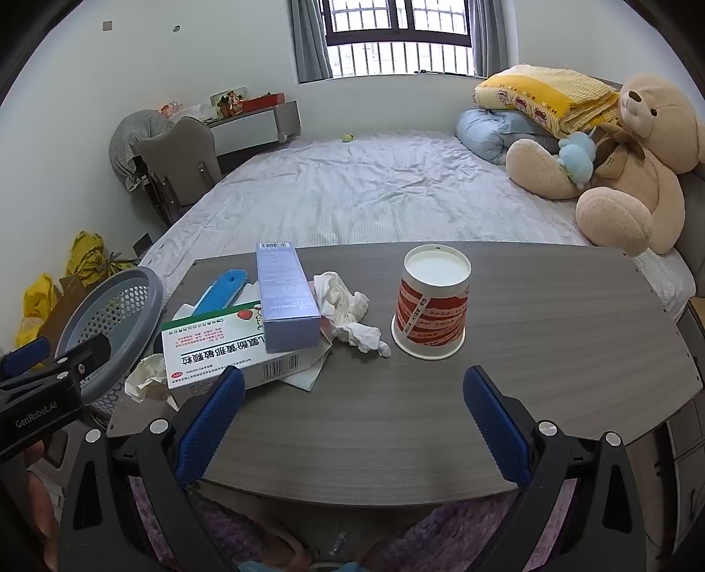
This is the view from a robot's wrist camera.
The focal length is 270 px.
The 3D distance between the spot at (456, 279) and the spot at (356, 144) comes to 126.3 centimeters.
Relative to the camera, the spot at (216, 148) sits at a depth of 121.8 centimeters.
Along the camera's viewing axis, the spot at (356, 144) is 119.5 centimeters out.
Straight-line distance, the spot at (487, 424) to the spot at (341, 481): 13.4 centimeters.
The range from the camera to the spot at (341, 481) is 16.6 centimeters.
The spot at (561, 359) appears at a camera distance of 20.8 centimeters.
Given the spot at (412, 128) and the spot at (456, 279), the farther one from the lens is the spot at (412, 128).
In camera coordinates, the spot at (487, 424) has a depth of 8.3 centimeters.
